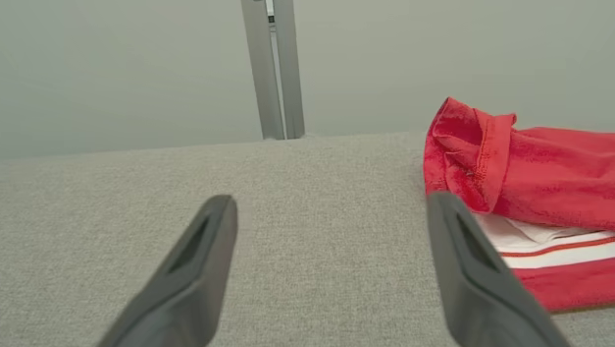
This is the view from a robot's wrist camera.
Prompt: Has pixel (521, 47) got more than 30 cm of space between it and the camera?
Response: yep

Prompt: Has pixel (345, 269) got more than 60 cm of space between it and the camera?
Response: nope

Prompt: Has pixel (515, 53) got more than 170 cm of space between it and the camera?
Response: nope

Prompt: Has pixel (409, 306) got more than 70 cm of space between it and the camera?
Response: nope

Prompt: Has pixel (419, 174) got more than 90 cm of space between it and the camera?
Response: nope

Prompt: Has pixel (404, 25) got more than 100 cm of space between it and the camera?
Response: nope

